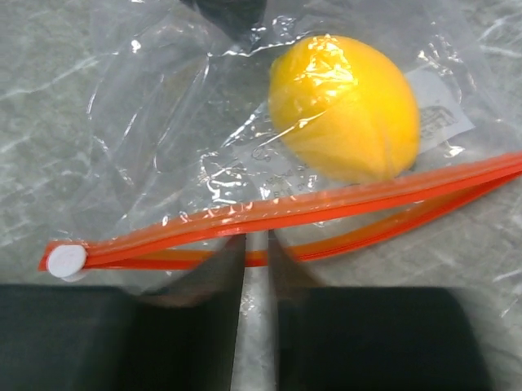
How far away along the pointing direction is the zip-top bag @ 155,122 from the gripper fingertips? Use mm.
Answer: About 103 millimeters.
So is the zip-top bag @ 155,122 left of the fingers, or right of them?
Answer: Left.
